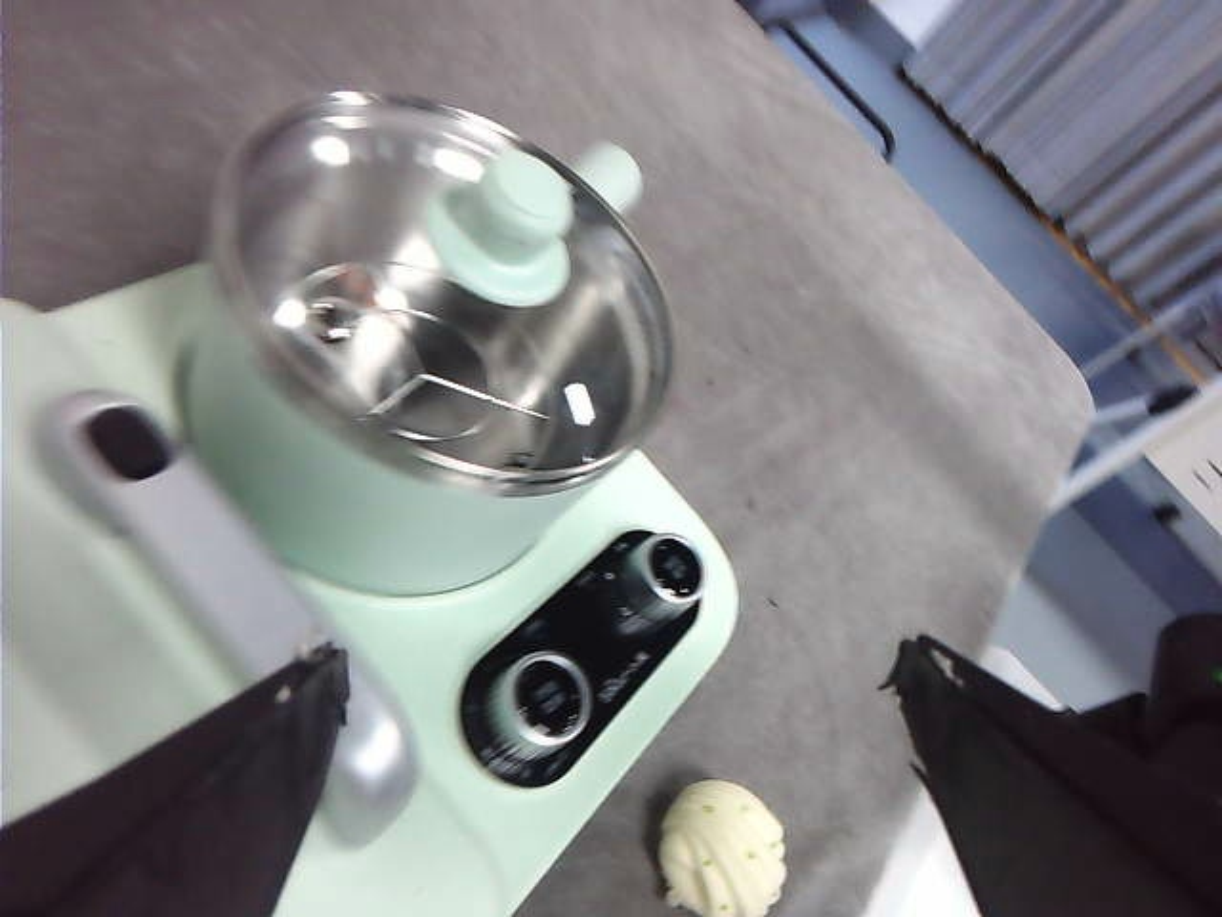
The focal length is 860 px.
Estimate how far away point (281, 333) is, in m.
0.242
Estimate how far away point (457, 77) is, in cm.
58.7
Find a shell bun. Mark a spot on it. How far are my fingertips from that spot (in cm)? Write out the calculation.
Where the fingertips would meet: at (632, 667), depth ≈ 12.3 cm
Shell bun: at (720, 845), depth ≈ 35.5 cm
Ahead = object depth − fingertip depth = 35.5 − 12.3 = 23.2 cm
Right of the fingertips ≈ 3.8 cm
Down from the fingertips ≈ 12.8 cm
Total distance = √(ahead² + right² + down²) = √(23.2² + 3.8² + 12.8²) = 26.8 cm
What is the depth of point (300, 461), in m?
0.256
